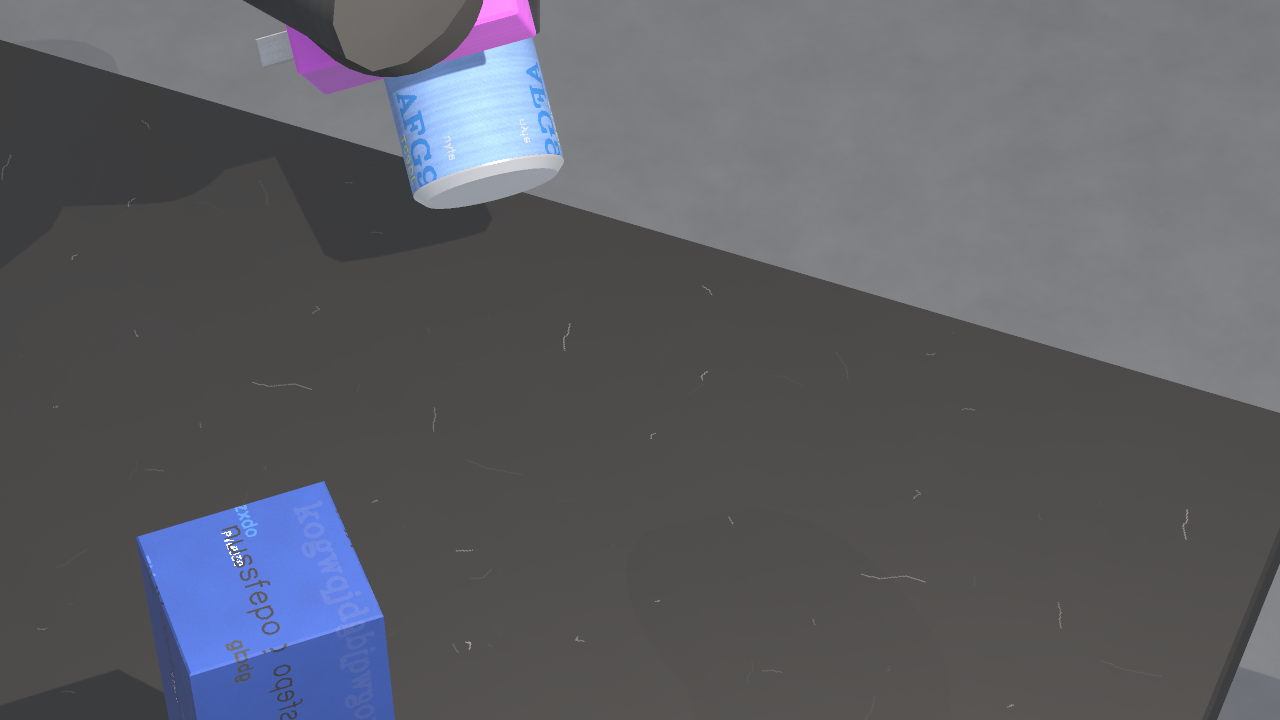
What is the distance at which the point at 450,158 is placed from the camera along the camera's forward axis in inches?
60.05

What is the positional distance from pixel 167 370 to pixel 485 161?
0.21m

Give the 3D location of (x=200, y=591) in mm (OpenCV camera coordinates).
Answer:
(-157, 83, 1302)

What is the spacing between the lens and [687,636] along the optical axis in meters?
1.53

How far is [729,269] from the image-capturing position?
5.508 ft

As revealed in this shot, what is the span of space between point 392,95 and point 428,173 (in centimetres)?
4.1

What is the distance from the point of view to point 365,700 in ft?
4.34

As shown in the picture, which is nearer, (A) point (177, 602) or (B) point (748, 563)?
(A) point (177, 602)

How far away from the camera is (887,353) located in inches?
64.61

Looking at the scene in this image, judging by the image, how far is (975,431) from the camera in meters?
1.61

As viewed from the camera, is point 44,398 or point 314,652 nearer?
point 314,652

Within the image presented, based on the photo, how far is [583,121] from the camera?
105.16 inches

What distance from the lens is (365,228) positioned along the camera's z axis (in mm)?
1701

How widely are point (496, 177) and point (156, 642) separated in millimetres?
278

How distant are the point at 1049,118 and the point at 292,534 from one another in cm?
143.1

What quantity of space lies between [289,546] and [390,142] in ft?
4.47

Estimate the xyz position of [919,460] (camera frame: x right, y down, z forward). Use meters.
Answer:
(0.122, 0.044, 1.597)

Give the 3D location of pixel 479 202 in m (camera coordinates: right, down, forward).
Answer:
(-0.069, -0.068, 1.579)

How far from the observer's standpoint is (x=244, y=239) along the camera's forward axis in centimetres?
169.8

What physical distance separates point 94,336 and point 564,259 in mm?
218
